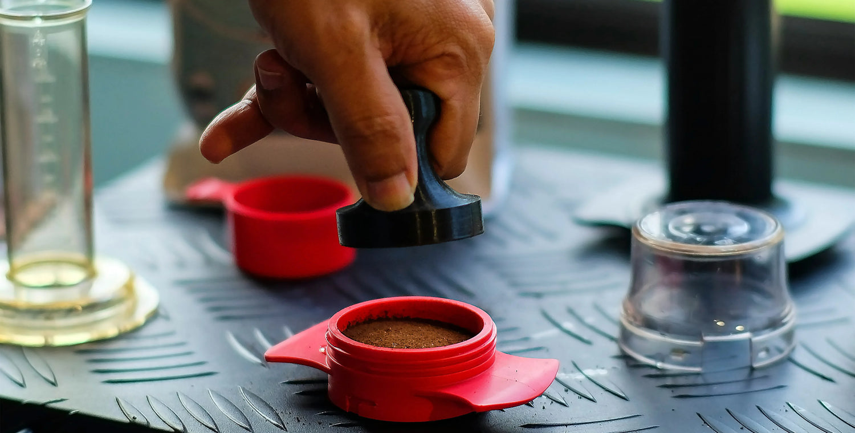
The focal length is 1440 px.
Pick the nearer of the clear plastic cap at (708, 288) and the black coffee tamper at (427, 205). I'd say the black coffee tamper.
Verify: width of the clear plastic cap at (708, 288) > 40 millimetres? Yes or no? Yes.
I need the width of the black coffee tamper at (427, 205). Best guess: 47 millimetres.
